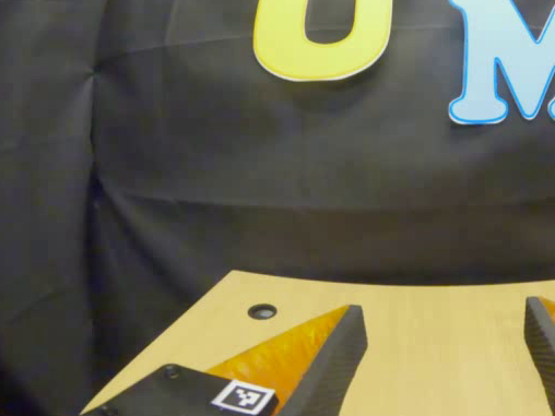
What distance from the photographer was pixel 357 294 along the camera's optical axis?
72.1 centimetres

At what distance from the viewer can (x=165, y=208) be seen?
3.199 feet

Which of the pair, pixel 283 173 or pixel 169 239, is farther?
pixel 169 239

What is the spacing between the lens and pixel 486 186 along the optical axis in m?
0.602

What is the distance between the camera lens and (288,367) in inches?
4.55

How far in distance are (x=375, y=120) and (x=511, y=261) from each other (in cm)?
46.1

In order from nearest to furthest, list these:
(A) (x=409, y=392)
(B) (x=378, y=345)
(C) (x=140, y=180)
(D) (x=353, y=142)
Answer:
(A) (x=409, y=392) → (B) (x=378, y=345) → (D) (x=353, y=142) → (C) (x=140, y=180)

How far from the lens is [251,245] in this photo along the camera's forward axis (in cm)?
87.9

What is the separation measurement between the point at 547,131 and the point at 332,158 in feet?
1.498

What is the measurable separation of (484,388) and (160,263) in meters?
0.937

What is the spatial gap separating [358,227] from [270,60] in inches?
18.03

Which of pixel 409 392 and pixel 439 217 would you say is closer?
pixel 409 392

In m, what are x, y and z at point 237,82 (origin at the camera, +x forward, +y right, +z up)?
(0.769, -0.111, 0.314)

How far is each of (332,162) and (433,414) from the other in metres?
0.566

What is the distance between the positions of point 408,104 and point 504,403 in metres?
0.626

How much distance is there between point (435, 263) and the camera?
70.0 centimetres

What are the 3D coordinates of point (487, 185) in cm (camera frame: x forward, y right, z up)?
(60.0, 41.3, 4.5)

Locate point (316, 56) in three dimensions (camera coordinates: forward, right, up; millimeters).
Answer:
(667, 60, 353)

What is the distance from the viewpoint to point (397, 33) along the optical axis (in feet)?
1.950

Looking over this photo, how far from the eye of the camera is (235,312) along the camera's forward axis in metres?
0.712

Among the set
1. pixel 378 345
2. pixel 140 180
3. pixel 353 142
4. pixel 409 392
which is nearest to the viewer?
pixel 409 392

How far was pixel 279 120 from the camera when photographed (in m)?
0.751

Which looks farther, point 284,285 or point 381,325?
point 284,285
